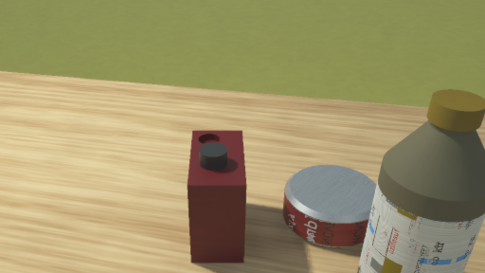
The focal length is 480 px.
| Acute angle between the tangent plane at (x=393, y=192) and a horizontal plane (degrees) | 90 |
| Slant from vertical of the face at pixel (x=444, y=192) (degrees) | 34 |
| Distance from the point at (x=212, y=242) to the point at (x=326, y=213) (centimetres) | 10 |
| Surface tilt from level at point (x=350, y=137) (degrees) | 0 |
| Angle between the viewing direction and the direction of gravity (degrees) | 60 |
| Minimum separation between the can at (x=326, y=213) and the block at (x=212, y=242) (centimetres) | 4 |
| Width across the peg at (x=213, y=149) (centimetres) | 2 |
